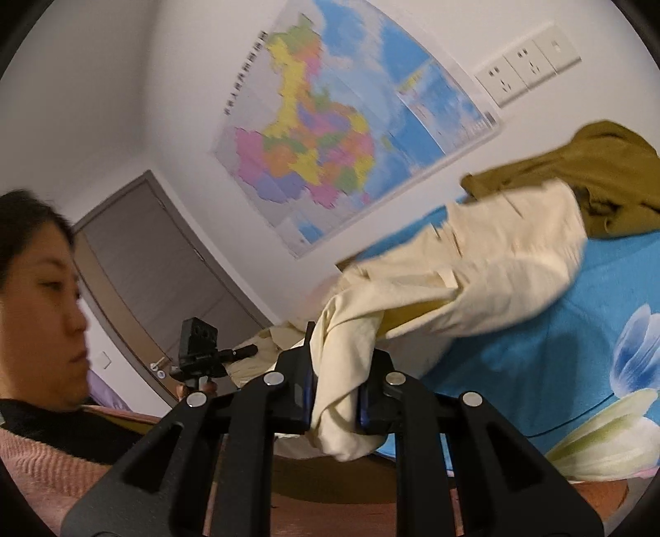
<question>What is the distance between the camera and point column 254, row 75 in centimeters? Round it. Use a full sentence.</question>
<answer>Relative to the camera, point column 254, row 75 sits at a depth of 58 cm.</answer>
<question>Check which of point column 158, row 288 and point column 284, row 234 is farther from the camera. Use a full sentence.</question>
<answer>Of point column 158, row 288 and point column 284, row 234, the one with the larger depth is point column 158, row 288.</answer>
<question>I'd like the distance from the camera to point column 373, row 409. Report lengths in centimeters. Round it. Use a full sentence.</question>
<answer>Judging by eye, point column 373, row 409 is 7 cm from the camera.</answer>
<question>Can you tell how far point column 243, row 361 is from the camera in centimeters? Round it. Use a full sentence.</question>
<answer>The camera sees point column 243, row 361 at a depth of 40 cm.</answer>
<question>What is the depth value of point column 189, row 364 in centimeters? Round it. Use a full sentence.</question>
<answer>The distance between the lens and point column 189, row 364 is 35 cm.</answer>
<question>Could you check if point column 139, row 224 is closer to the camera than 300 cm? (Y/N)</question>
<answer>Y.</answer>
